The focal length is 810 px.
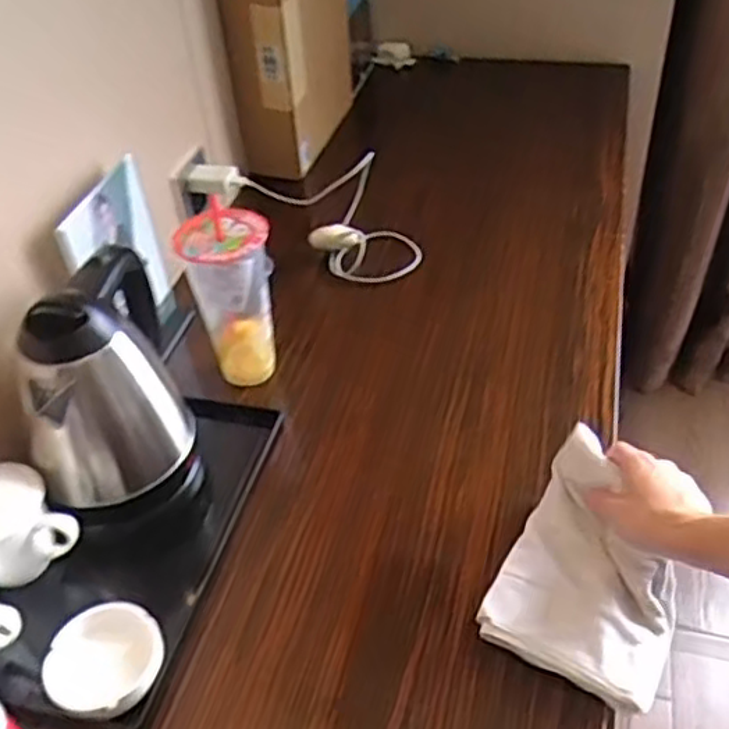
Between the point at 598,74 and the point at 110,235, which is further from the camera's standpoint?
the point at 598,74

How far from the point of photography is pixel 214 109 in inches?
43.13

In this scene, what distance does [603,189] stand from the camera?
1.184 meters

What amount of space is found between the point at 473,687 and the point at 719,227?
122.8 centimetres

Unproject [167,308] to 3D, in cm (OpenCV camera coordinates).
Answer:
(-23.4, -6.7, 97.2)

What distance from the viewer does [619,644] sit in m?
0.627

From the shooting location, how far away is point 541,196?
125.2 cm

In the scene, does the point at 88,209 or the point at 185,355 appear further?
the point at 185,355

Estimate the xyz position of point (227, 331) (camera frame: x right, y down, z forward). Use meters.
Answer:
(-0.143, -0.034, 0.852)

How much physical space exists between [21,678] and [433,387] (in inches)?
19.30

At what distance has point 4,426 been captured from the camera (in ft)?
2.433

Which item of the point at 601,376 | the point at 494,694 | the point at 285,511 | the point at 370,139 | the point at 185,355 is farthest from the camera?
the point at 370,139

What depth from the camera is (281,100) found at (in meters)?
1.106

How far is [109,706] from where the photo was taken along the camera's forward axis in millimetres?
606

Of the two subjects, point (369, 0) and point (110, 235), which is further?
point (369, 0)

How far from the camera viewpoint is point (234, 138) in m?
1.140

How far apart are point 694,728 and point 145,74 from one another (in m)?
1.302

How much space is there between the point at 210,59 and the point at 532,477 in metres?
0.671

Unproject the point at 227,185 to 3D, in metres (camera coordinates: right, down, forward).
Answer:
(-0.171, -0.224, 1.020)

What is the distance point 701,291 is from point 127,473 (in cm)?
136.1

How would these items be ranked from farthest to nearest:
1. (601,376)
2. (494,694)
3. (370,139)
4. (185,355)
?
(370,139), (185,355), (601,376), (494,694)

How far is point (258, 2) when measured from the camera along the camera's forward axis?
102.8 cm

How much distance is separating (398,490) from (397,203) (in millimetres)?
713
